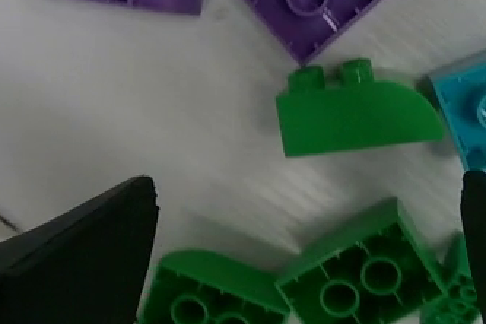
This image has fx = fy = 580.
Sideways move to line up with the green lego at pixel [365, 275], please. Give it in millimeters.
17 mm right

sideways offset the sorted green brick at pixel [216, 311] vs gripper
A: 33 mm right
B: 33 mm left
B

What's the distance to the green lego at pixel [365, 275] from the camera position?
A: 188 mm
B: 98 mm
A

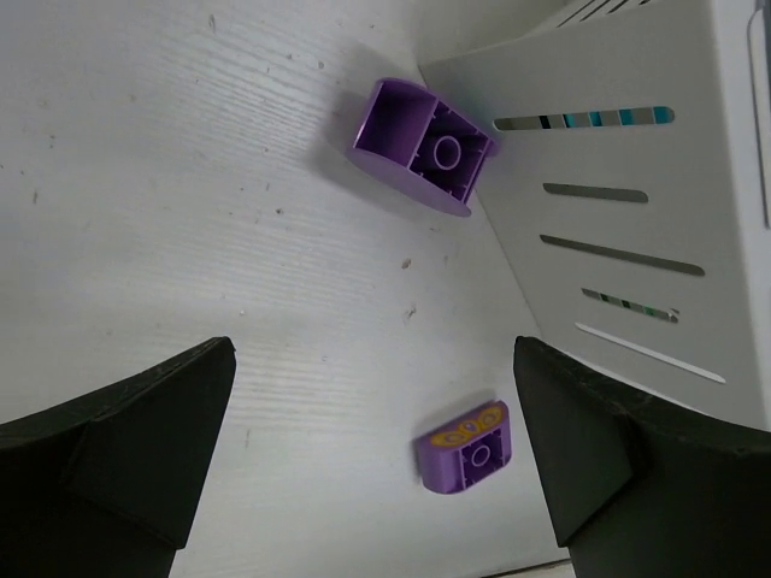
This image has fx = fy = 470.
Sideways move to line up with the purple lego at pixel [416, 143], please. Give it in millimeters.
16 mm right

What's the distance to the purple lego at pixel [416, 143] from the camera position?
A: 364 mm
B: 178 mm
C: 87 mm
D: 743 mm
B

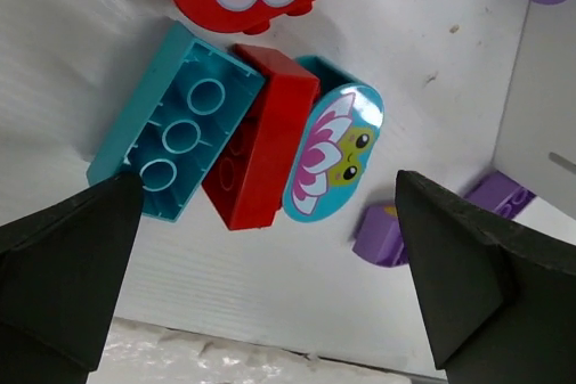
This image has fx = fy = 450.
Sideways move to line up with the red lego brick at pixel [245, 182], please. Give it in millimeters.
7 mm left

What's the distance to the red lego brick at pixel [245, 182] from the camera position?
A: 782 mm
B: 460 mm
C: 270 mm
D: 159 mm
D

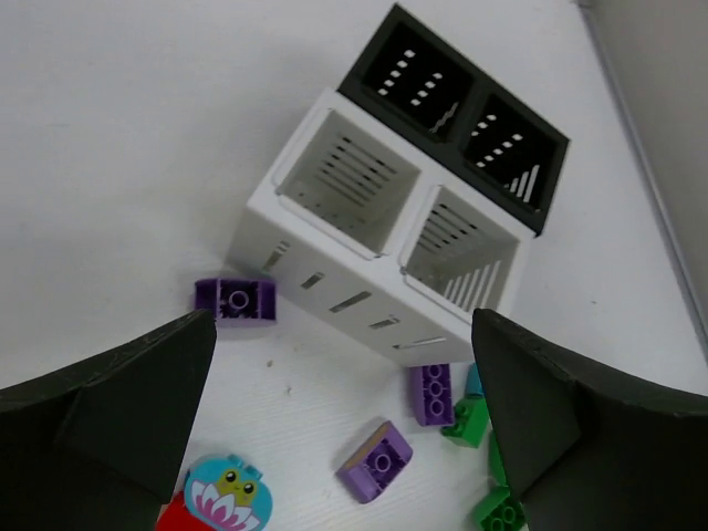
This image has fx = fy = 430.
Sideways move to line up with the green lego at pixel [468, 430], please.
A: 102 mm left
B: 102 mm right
B

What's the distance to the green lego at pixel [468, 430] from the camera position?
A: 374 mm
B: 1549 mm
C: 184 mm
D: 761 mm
A

